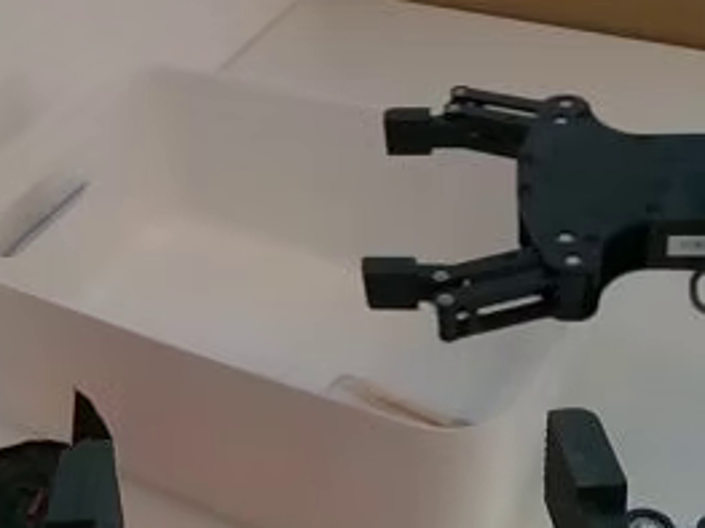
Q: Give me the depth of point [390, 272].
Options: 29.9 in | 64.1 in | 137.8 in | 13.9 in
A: 13.9 in
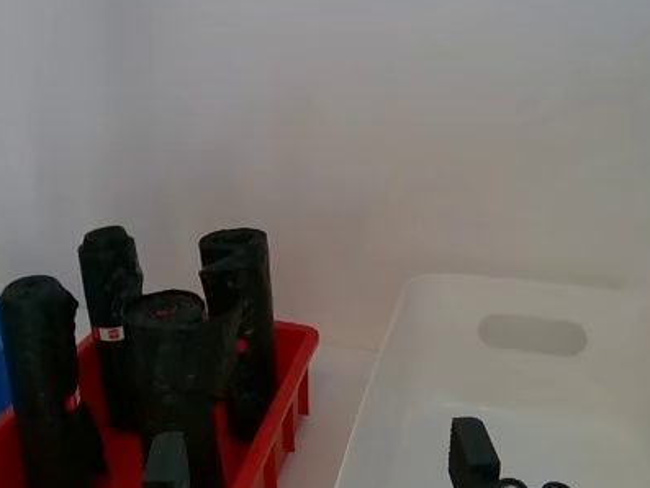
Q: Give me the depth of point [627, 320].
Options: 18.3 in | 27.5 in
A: 18.3 in
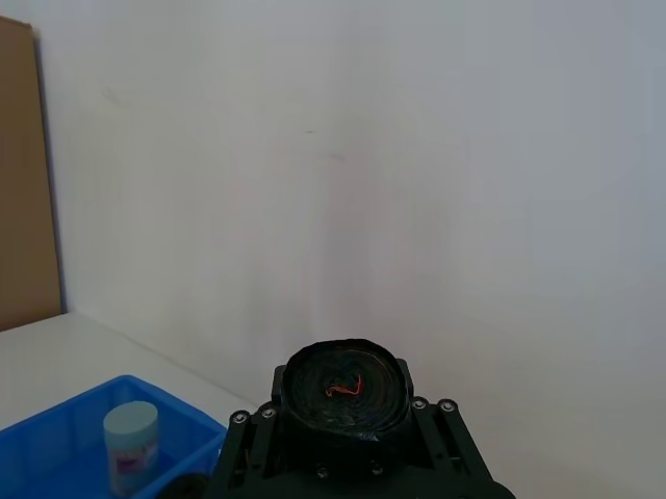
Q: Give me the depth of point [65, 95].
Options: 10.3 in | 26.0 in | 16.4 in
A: 26.0 in
